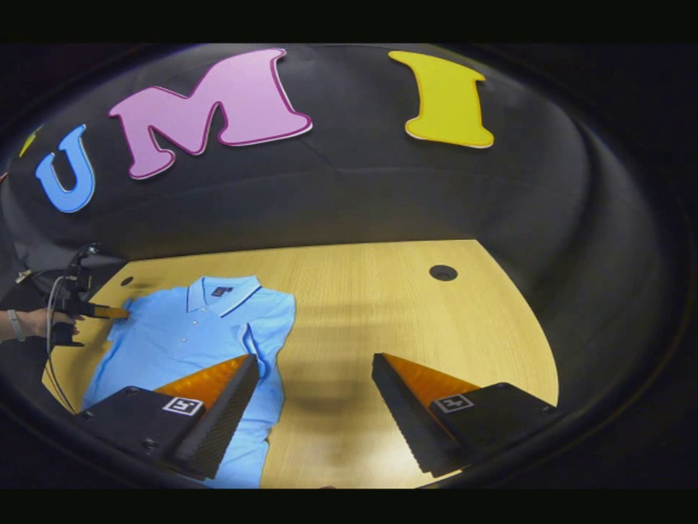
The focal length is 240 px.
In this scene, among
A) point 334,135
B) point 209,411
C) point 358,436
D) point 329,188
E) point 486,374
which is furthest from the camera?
point 329,188

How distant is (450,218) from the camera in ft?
1.658

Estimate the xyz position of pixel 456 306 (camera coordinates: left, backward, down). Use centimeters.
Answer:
(-19.7, -38.1, 8.6)

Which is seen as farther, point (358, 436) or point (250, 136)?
point (250, 136)

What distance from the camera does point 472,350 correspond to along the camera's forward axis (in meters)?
0.301

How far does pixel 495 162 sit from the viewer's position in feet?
1.237

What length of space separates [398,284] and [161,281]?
0.612 meters

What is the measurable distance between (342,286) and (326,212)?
0.594ft

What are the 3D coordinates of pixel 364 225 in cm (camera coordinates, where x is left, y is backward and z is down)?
(-3.7, -52.3, -9.3)

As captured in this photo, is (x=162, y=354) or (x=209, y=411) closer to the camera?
(x=209, y=411)

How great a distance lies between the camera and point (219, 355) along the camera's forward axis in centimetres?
30.6

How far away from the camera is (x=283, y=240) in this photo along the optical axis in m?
0.548

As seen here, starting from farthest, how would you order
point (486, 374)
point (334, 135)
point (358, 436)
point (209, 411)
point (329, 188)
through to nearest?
point (329, 188), point (334, 135), point (486, 374), point (358, 436), point (209, 411)

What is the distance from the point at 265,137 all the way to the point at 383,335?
41.7cm

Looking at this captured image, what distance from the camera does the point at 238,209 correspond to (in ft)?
1.493

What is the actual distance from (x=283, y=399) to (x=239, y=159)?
45.4cm

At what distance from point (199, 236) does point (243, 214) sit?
165 mm

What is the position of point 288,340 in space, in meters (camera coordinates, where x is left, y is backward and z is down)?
(0.093, -0.339, 0.142)

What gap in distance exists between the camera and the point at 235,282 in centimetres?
45.7

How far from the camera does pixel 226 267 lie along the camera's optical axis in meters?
0.521

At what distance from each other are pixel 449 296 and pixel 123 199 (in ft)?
2.570

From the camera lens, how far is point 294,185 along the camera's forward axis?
0.420 m

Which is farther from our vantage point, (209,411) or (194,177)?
(194,177)
